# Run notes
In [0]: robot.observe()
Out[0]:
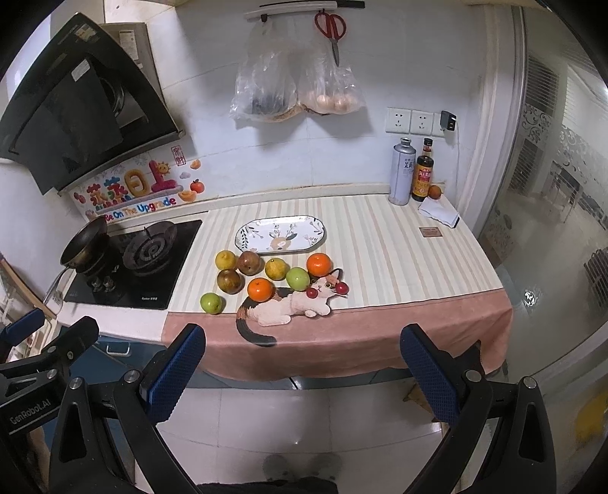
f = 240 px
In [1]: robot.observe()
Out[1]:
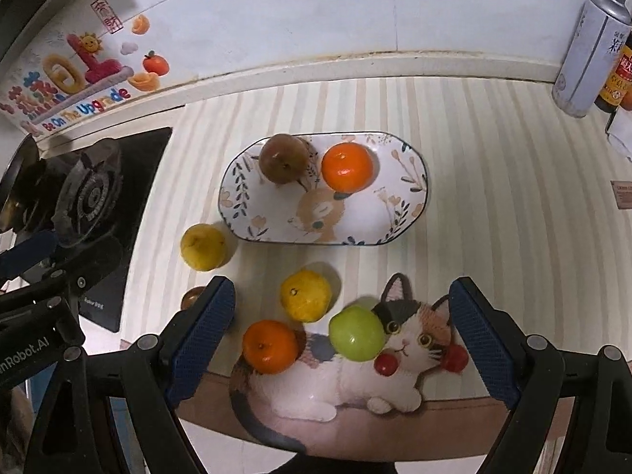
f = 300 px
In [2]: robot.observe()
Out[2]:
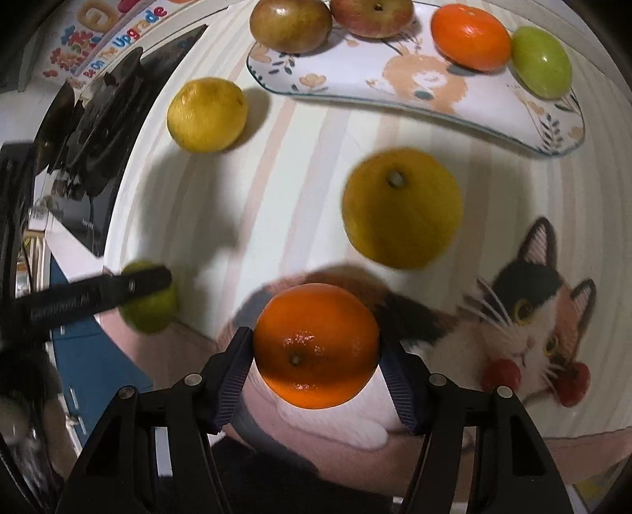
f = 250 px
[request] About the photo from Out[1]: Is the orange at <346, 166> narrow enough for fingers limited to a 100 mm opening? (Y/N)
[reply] Y
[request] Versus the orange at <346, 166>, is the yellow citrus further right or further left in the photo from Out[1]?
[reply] left
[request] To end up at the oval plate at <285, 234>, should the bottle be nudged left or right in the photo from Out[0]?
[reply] left
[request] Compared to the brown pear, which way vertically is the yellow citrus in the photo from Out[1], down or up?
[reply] down
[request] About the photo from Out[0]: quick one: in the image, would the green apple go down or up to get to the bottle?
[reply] up
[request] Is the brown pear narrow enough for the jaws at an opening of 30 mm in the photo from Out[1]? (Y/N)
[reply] N
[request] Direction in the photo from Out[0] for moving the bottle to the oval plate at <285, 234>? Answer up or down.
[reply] down
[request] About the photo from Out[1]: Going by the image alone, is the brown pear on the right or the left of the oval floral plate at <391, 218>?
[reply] left
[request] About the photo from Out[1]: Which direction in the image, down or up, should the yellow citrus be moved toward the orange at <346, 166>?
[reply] up
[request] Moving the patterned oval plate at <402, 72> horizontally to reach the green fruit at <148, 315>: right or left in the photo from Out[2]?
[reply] left
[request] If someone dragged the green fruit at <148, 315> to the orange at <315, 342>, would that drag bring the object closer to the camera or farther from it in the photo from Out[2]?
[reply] closer
